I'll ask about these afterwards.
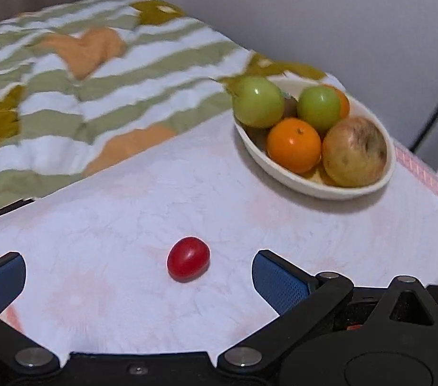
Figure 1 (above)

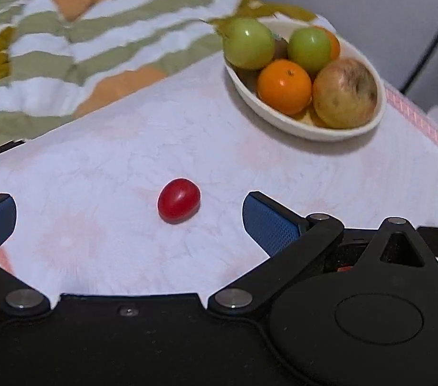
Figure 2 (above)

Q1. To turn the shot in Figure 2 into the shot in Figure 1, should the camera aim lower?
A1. no

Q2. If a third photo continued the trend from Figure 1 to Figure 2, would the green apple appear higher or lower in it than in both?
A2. higher

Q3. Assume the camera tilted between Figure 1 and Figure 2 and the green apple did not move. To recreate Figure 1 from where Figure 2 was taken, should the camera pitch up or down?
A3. up

